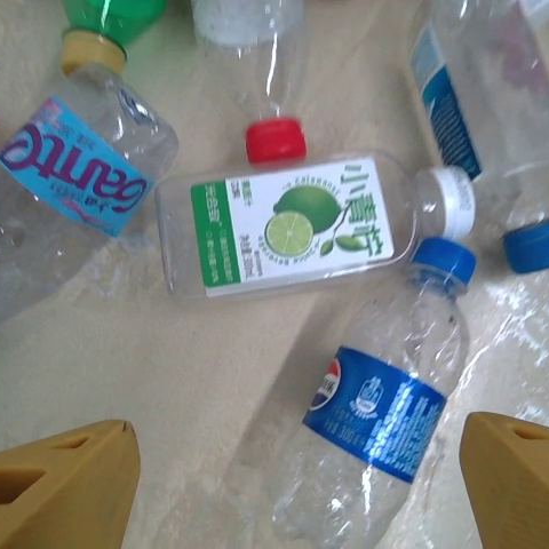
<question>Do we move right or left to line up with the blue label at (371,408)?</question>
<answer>right</answer>
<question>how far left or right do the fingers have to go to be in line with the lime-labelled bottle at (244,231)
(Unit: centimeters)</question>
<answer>left 2.5</answer>
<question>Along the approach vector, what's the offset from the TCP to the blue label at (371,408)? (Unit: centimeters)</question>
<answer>7.8</answer>
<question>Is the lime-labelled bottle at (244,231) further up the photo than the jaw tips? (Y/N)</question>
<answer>Y</answer>
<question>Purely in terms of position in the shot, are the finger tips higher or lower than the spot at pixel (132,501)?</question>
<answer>higher</answer>
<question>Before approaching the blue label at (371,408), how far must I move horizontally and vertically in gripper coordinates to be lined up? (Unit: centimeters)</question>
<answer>right 3.3, then down 6.5</answer>
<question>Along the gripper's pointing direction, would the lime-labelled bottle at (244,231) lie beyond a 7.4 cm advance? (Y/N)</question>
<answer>Y</answer>
